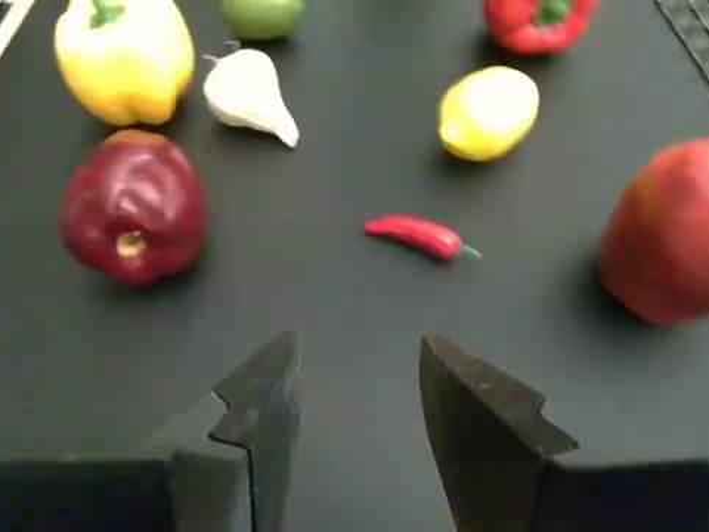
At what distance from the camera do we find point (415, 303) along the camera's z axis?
10.24 inches

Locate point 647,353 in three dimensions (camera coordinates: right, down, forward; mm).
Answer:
(145, 44, 248)

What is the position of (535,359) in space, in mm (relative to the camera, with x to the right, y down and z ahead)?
(89, 47, 245)

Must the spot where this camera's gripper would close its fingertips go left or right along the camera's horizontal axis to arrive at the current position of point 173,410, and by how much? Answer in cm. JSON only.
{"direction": "left", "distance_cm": 9.0}

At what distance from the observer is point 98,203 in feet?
0.695

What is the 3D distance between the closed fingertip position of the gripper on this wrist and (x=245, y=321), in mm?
155

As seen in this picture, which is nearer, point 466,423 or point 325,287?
point 466,423

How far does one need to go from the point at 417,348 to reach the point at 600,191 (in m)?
0.159

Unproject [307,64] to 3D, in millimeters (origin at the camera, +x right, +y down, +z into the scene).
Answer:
(-36, -154, 368)

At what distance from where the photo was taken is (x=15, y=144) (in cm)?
31.9

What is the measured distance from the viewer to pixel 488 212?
294 mm

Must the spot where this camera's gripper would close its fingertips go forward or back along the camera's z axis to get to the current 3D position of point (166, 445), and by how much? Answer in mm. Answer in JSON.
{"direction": "back", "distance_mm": 53}

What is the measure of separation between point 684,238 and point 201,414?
0.696 ft

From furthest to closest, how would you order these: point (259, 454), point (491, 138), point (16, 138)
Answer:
point (16, 138) > point (491, 138) > point (259, 454)

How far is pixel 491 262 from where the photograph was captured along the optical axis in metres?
0.275

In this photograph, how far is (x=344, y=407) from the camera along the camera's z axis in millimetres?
229

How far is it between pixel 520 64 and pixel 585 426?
0.876 feet

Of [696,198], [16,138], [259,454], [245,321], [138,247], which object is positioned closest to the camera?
[259,454]

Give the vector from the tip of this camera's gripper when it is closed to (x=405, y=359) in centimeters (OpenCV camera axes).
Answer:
(2.2, 2.8, 13.3)

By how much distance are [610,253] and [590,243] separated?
39 millimetres

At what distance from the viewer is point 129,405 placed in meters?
0.226

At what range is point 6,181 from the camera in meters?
0.301

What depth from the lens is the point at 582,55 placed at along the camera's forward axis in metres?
0.378

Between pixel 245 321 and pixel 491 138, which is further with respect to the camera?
pixel 491 138

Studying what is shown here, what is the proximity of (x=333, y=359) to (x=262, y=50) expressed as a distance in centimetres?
26.2

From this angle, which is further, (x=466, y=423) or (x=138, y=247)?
(x=138, y=247)

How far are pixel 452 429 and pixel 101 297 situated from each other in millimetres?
232
